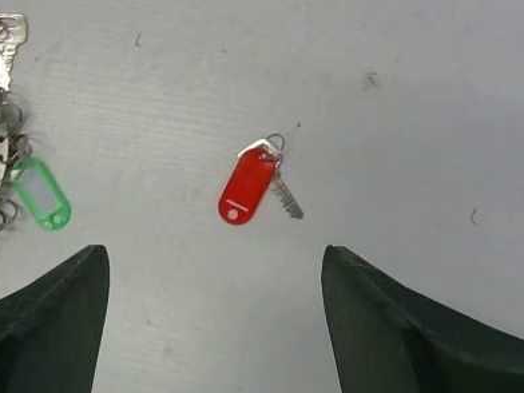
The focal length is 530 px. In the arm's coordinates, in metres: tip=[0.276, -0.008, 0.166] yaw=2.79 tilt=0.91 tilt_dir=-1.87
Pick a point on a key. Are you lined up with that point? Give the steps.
Key: at (247, 187)
Going straight down, the gripper lands at: (238, 232)
Gap right in the picture ≈ 0.005 m
Gap up in the picture ≈ 0.026 m
Picture right, in the arm's axes = (cos(yaw), sin(yaw)) = (cos(2.79), sin(2.79)) = (-0.939, 0.344)
Picture up, in the arm's axes = (-sin(yaw), cos(yaw)) = (-0.344, -0.939)
Move = gap right * picture right + gap up * picture up = 0.005 * (-0.939, 0.344) + 0.026 * (-0.344, -0.939) = (-0.014, -0.023) m
Target = tip + move = (0.276, -0.008) + (-0.014, -0.023) = (0.262, -0.031) m
Length of the move = sqrt((-0.014)^2 + (-0.023)^2) = 0.027 m
Lined up (within 0.02 m)? 0.027 >= 0.02, so no
